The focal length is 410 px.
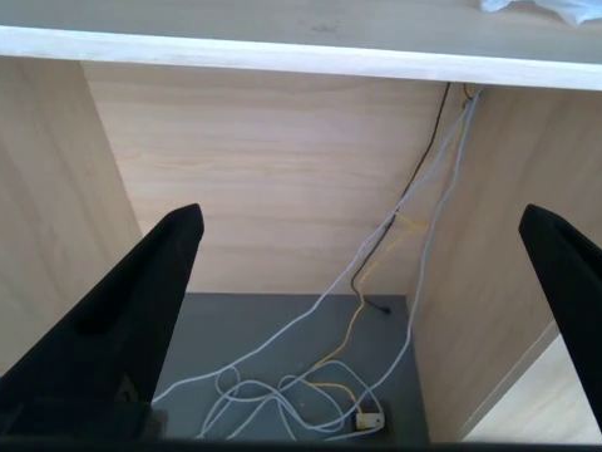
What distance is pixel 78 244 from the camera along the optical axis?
772mm

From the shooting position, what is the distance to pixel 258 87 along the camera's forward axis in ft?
2.708

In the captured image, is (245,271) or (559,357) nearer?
(559,357)

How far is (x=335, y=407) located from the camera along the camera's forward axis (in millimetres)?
1048

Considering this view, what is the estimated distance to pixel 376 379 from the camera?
108.6 cm

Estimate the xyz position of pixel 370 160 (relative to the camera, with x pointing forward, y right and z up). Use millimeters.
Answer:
(925, 156, 141)

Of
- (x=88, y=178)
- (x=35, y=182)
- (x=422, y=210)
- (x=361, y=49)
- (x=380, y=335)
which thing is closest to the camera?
(x=361, y=49)

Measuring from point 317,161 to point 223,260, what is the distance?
0.414 m

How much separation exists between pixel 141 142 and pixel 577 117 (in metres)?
0.790

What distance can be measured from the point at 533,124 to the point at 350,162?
1.337 feet

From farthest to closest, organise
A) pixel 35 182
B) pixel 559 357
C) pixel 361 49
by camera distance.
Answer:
pixel 35 182
pixel 559 357
pixel 361 49

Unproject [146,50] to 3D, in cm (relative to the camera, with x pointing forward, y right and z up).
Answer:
(26.1, -9.0, 10.3)

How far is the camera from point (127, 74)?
81.8 centimetres

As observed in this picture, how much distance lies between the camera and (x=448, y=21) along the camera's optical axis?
27.1 centimetres

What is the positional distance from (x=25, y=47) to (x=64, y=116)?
1.770 ft

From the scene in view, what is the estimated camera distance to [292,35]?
255mm

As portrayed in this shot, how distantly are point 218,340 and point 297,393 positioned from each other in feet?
0.852

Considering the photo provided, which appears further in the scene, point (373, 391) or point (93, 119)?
point (373, 391)

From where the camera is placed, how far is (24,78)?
64.0cm

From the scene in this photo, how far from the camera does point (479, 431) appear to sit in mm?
772

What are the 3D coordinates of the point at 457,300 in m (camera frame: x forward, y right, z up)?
(0.857, 0.329, -0.159)

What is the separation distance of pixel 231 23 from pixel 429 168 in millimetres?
726

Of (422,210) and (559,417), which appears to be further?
(422,210)
